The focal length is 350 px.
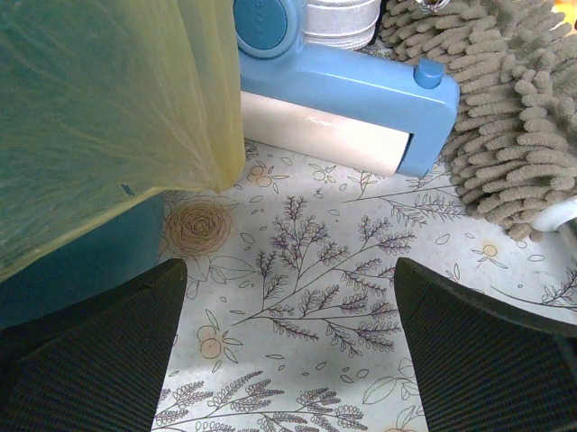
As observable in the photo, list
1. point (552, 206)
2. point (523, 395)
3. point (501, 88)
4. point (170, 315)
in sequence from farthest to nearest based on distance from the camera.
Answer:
1. point (501, 88)
2. point (552, 206)
3. point (170, 315)
4. point (523, 395)

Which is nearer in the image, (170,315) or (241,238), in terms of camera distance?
(170,315)

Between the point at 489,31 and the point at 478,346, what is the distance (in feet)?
0.714

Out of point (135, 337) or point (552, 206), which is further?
point (552, 206)

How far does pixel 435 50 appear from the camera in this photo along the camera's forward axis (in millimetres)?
236

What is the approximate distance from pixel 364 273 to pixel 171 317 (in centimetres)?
11.6

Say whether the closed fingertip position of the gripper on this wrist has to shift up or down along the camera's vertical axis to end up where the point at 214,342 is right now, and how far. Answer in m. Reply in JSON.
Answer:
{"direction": "down", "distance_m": 0.045}

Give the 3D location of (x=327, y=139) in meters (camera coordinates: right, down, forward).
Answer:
(0.023, -0.049, 0.213)

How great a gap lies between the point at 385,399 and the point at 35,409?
0.155 m

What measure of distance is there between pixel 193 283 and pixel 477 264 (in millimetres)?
169

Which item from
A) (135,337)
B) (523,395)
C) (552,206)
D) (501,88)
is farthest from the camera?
(501,88)

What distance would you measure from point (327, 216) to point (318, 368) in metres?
0.090

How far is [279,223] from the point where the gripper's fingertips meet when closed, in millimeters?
71

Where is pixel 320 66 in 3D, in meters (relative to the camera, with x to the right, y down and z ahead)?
(0.017, -0.085, 0.190)

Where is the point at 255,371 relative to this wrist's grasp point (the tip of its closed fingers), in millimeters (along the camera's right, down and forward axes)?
(-17, 58, 28)

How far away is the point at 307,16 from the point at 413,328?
0.611 feet

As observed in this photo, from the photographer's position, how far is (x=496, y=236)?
22.1cm

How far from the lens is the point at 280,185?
0.758 ft

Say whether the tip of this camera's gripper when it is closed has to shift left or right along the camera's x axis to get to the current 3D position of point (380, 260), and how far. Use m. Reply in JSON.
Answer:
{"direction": "right", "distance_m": 0.055}

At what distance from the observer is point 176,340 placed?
7.19 inches

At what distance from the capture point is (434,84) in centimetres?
18.3

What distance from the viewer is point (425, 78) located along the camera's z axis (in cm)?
18.1

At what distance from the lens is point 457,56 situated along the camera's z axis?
0.745 feet

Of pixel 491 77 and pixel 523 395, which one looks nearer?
pixel 523 395

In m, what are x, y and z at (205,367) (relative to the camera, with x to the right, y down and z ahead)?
(-0.043, 0.075, 0.177)

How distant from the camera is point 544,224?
7.87 inches

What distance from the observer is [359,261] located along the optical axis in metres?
0.209
